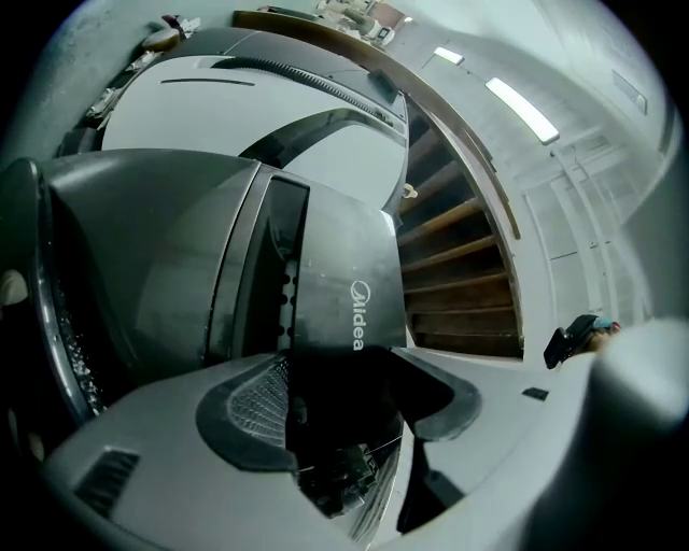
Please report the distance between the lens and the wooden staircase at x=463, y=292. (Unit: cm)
Approx. 125.2 centimeters
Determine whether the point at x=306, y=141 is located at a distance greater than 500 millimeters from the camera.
No
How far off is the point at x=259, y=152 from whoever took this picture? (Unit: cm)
Approx. 24.2 centimeters
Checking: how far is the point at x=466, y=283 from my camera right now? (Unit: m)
Approx. 1.165 meters
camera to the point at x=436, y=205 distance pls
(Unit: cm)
Approx. 112.1 centimeters
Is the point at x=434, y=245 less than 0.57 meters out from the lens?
No
